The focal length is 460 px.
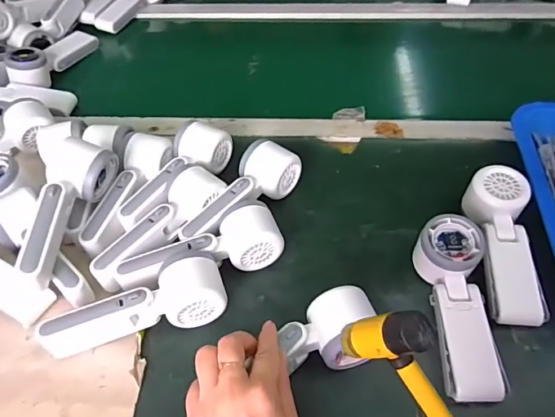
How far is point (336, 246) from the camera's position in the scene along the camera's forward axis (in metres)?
0.511

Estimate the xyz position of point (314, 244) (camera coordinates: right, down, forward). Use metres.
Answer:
(0.041, 0.040, 0.512)

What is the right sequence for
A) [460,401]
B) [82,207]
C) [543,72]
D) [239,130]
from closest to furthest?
[460,401]
[82,207]
[239,130]
[543,72]

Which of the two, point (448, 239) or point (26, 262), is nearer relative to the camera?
point (26, 262)

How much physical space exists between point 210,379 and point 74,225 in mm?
255

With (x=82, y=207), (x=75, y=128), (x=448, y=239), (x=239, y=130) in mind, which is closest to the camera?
(x=448, y=239)

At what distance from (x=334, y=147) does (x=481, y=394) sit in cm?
34.1

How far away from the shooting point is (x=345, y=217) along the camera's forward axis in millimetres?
541

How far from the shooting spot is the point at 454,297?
430 millimetres

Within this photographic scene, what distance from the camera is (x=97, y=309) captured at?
1.362ft

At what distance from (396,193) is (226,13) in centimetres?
55.8

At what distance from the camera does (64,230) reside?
0.480 m

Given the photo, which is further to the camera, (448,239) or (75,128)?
(75,128)

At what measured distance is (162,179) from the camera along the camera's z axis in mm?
527

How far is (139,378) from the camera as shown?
16.32 inches

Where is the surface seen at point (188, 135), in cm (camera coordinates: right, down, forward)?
(-10.8, -8.8, 55.7)

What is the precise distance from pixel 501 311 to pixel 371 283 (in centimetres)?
12.2

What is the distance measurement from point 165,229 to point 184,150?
4.25 inches

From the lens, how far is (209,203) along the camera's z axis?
501mm

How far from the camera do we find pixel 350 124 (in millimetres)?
641

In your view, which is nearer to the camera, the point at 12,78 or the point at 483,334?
the point at 483,334

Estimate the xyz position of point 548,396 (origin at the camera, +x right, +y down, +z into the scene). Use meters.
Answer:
(0.233, 0.162, 0.397)

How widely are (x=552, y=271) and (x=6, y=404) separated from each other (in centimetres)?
51.8
